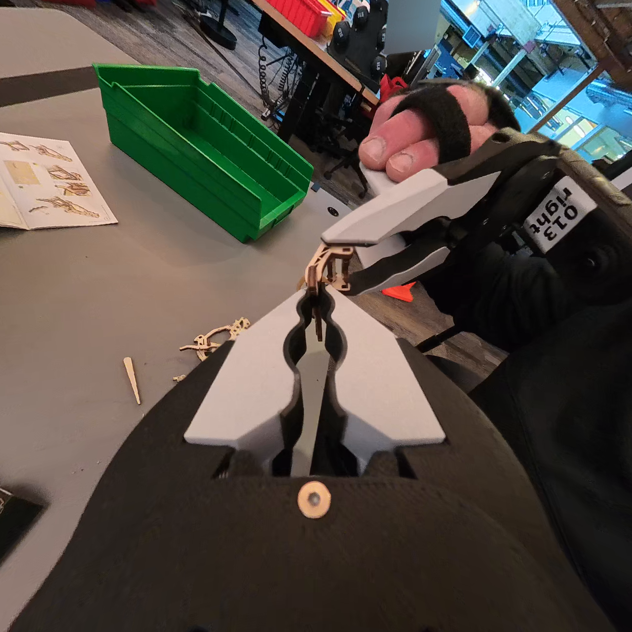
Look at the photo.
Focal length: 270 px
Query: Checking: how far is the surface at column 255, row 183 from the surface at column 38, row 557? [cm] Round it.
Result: approx 61 cm
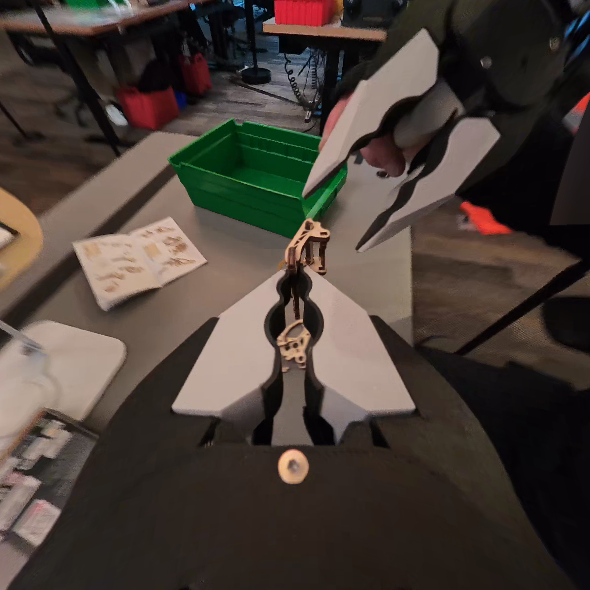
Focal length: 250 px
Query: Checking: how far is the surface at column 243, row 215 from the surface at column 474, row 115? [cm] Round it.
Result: approx 41 cm
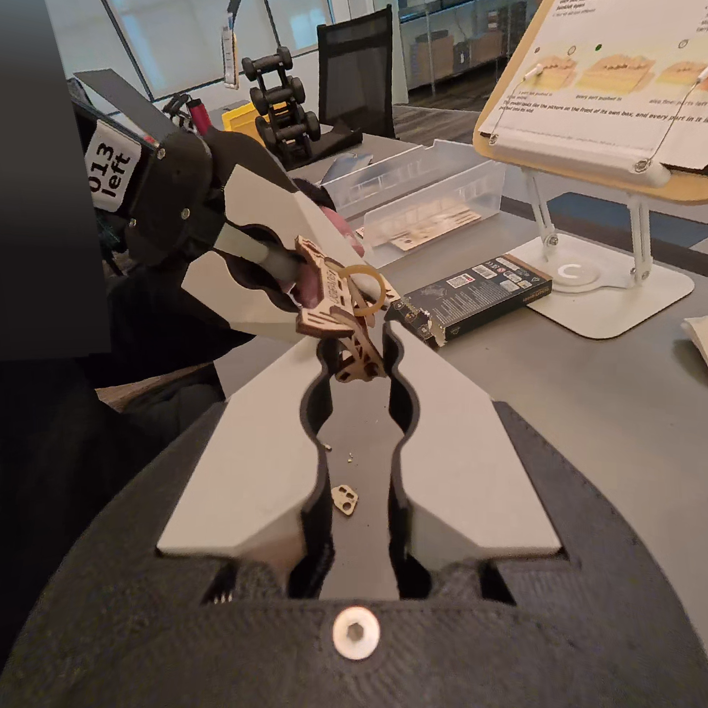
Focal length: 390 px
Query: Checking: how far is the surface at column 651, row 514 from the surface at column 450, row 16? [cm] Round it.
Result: approx 600 cm
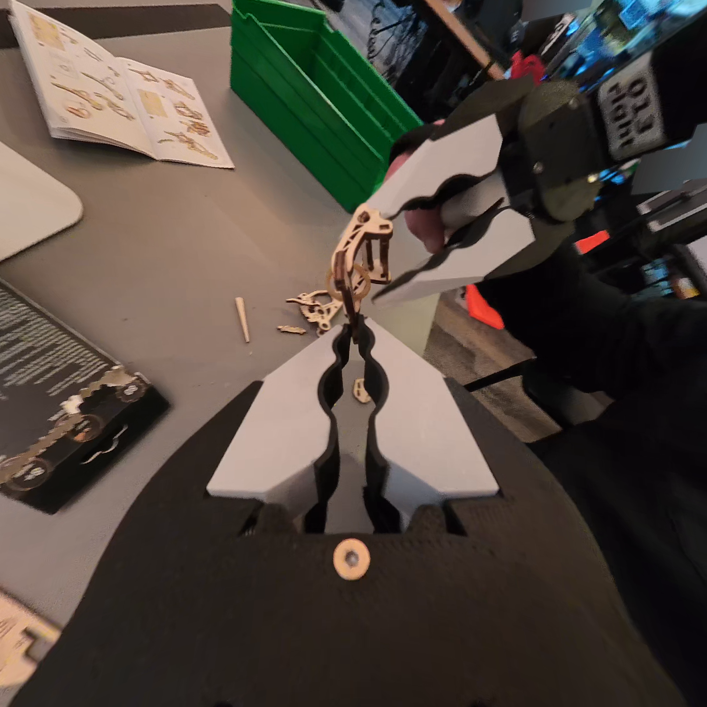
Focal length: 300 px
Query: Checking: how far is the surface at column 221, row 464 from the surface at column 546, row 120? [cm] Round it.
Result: approx 22 cm
